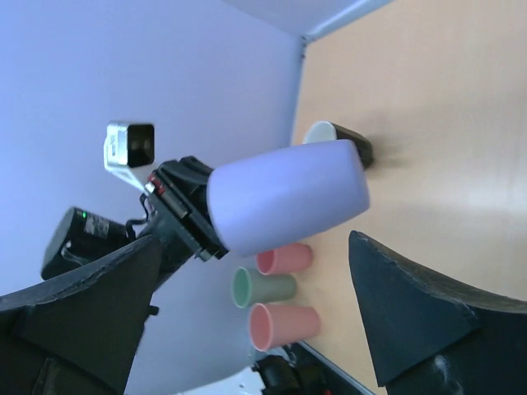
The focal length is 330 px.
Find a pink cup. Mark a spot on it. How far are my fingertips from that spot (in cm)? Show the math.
Where the fingertips would meet: at (253, 241), depth ≈ 14.9 cm
Pink cup: at (277, 325), depth ≈ 59.2 cm
Forward = object depth - fingertip depth = 59.2 - 14.9 = 44.3 cm
Right of the fingertips ≈ 2.7 cm
Down from the fingertips ≈ 21.0 cm
Total distance = sqrt(forward^2 + right^2 + down^2) = sqrt(44.3^2 + 2.7^2 + 21.0^2) = 49.1 cm
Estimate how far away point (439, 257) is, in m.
0.467
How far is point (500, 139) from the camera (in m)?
0.418
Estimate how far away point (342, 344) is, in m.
0.600
